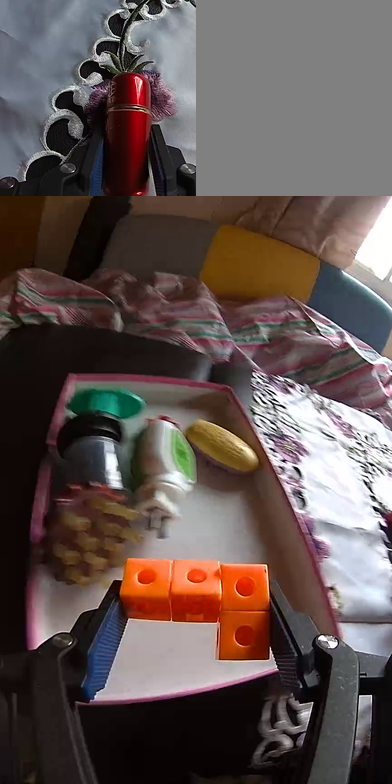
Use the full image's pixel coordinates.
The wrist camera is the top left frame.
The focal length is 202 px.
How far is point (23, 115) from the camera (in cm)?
11.8
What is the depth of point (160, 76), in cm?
14.2
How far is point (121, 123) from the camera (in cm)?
10.2
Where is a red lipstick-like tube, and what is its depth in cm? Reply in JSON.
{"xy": [128, 136], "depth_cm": 10.0}
